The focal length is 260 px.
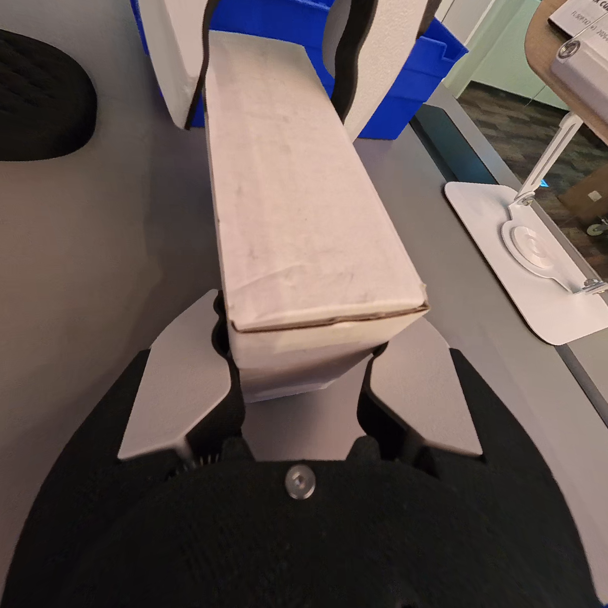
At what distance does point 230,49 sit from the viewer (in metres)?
0.105

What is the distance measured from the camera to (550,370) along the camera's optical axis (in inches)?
9.55

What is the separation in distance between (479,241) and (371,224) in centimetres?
29.1

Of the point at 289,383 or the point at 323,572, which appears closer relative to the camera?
the point at 323,572

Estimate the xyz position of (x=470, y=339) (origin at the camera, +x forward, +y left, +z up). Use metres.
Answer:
(0.229, -0.150, -0.032)

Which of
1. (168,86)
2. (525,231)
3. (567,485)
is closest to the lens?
(168,86)

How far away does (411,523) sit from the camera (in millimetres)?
45

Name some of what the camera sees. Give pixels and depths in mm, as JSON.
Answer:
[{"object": "grey table", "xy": [82, 263], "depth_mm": 158}, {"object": "blue bin", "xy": [411, 82], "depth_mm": 271}, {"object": "box", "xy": [296, 213], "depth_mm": 71}]

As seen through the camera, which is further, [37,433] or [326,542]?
[37,433]

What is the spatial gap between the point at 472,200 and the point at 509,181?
135 mm

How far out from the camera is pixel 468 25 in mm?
2253

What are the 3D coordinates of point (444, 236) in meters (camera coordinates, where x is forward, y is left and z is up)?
(0.285, -0.157, 0.075)

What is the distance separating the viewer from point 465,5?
2255 mm

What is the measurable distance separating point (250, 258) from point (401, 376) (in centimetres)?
5.6

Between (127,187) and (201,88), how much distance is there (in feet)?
0.465

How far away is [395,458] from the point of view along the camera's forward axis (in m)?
0.069

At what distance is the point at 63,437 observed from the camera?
12.2 centimetres

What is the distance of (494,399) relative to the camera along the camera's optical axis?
71mm
